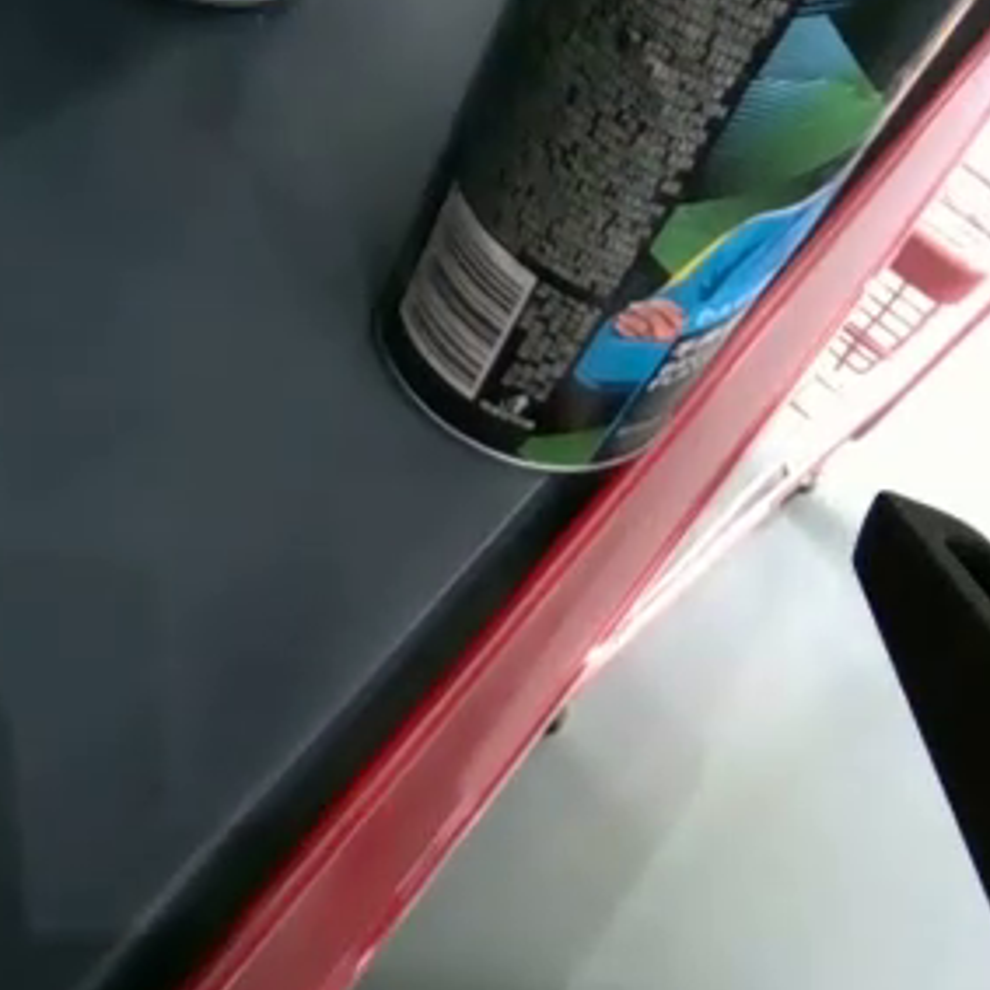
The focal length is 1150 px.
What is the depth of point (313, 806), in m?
0.187
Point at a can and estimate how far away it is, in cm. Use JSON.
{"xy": [708, 54], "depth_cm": 15.2}
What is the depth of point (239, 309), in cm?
22.9
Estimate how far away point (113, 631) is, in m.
0.188
